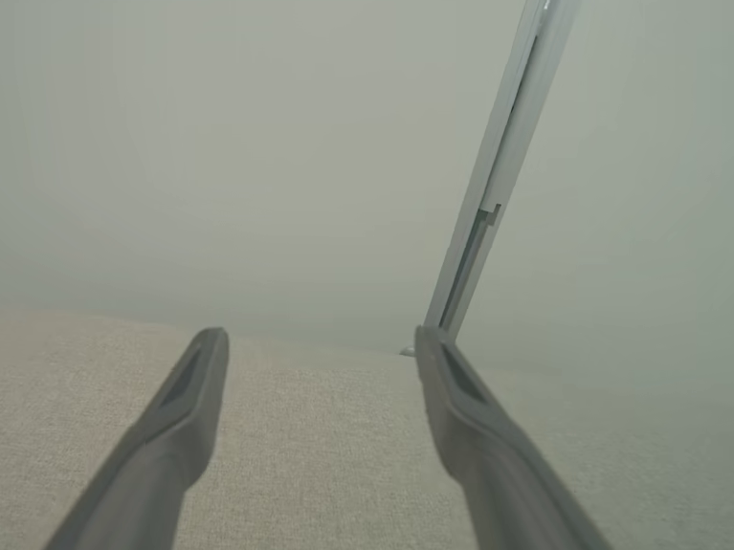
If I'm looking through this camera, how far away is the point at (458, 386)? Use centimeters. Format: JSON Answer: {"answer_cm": 8.8}
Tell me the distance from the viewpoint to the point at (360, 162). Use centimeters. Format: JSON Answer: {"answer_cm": 65.2}
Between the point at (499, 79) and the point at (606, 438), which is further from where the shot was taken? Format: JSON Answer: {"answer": "point at (499, 79)"}
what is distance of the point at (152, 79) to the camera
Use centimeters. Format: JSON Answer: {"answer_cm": 55.2}
